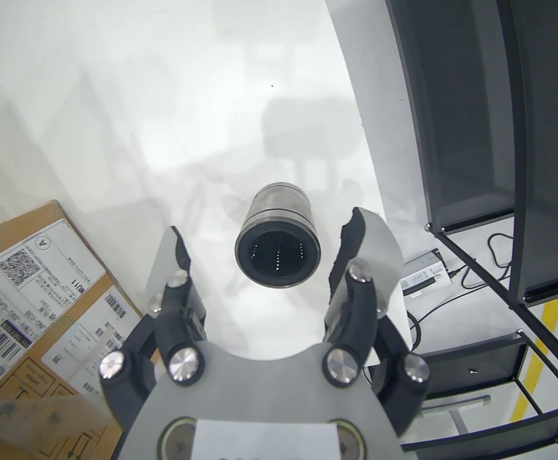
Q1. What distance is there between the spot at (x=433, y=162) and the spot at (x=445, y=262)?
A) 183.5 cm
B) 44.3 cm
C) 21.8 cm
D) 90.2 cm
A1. B

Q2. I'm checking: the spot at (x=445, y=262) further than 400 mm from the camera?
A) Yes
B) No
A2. A

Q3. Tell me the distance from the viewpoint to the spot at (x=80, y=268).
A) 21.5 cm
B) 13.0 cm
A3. A

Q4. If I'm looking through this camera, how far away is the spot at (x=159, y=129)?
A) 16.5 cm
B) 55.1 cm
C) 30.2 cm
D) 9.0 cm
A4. A

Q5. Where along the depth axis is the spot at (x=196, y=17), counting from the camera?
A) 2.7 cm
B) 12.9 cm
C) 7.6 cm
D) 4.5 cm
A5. B

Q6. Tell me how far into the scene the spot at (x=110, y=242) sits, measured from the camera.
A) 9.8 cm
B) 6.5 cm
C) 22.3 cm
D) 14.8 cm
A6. C

